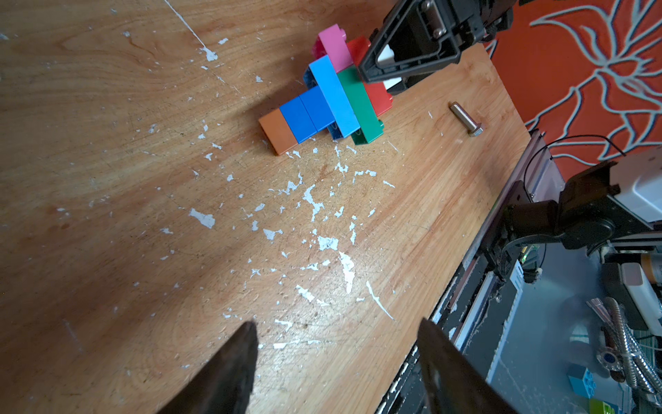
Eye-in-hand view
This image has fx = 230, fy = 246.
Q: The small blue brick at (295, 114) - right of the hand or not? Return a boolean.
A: false
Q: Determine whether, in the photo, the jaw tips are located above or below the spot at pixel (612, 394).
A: above
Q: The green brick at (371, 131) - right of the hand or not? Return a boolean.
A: true
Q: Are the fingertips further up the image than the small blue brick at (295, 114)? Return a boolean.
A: false
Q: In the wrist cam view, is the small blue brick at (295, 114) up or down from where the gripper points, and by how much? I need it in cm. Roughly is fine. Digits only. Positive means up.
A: 6
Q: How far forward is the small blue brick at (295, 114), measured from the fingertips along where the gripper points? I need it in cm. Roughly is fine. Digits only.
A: 16
